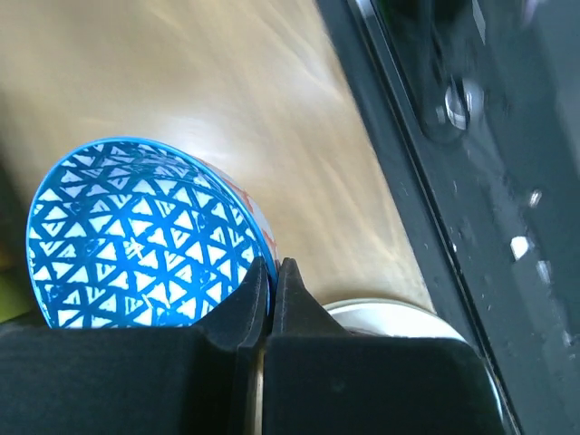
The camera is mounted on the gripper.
Looking through the camera, pixel [497, 252] is about 0.28 meters away.
Looking at pixel [44, 158] and pixel [27, 360], the one further back is pixel [44, 158].
From the lens, pixel [430, 207] is about 0.28 meters away.
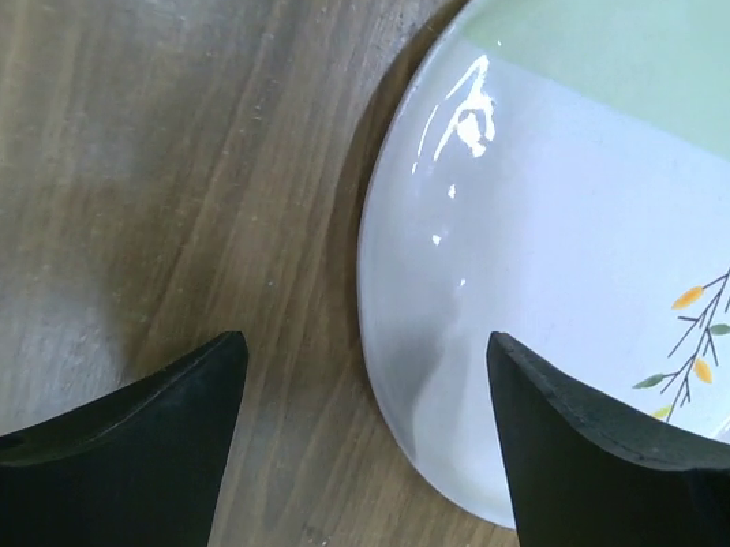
Looking through the camera, pixel [702, 408] is about 0.20 meters away.
Looking at pixel [68, 437] and pixel [429, 164], the one further back is pixel [429, 164].
From the lens, pixel [319, 338] is about 0.16 meters away.
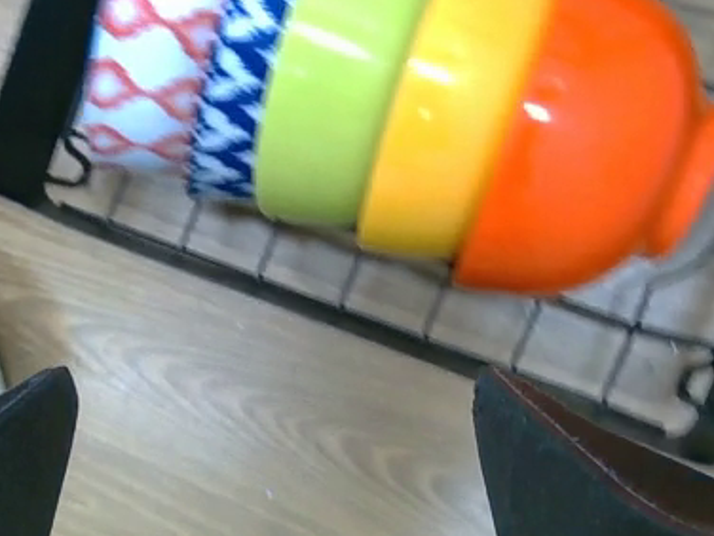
Looking through the camera, pixel [409, 306] is about 0.32 meters away.
Looking at pixel [439, 424] and pixel [213, 120], the one further back is pixel [439, 424].
From the lens, pixel [359, 447] is about 0.32 meters away.
